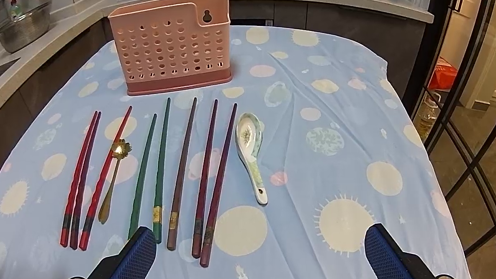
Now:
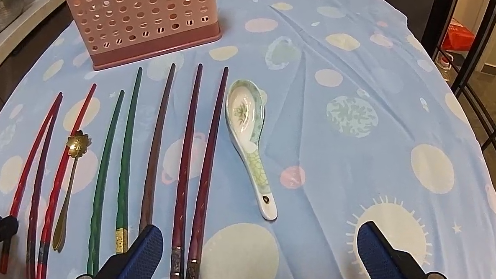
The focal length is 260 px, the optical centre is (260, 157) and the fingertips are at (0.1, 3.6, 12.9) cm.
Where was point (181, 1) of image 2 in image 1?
[204, 49]
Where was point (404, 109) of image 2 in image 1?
[366, 137]
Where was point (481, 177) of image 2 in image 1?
[427, 186]
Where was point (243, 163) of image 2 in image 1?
[245, 168]
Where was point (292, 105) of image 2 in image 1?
[282, 132]
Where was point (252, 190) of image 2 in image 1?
[251, 185]
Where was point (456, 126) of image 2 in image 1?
[410, 149]
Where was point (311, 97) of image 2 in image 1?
[296, 127]
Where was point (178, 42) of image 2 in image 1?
[199, 81]
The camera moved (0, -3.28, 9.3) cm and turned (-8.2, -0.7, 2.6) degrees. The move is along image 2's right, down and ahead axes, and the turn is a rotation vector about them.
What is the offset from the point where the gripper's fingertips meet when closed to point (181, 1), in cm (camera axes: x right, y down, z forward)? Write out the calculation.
In image 1: (204, 49)
Lens distortion: too large to triangulate
Depth by eye: about 25.3 cm
Right of the camera: about -9.2 cm
Down from the camera: about -18.1 cm
From the fingertips = (right, down, depth) - fingertips = (-9.2, -18.1, 25.3) - (0.1, 3.6, 12.9) = (-9.3, -21.7, 12.4) cm
If I closed now, would that point be between the fingertips? no
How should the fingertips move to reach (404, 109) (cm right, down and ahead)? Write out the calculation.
In image 1: (366, 137)
Lens distortion: too large to triangulate
Depth by eye: about 23.4 cm
Right of the camera: about 14.7 cm
Down from the camera: about -4.8 cm
From the fingertips = (right, down, depth) - fingertips = (14.7, -4.8, 23.4) - (0.1, 3.6, 12.9) = (14.6, -8.4, 10.5) cm
If I closed now, would that point be between the fingertips? no
